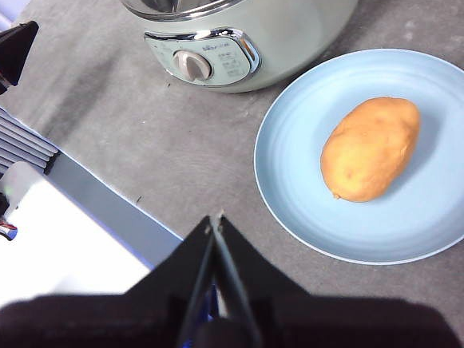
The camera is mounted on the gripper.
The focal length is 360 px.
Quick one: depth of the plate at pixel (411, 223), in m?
Roughly 0.288m.
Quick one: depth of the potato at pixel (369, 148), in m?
Roughly 0.273m.
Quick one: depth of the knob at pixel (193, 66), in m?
Roughly 0.348m.
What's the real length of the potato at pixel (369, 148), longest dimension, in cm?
Roughly 9.3cm at its longest.
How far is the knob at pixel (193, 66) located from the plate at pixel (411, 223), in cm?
Best guess: 23.4cm.
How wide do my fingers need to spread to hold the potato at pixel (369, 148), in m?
It's about 0.059m across.
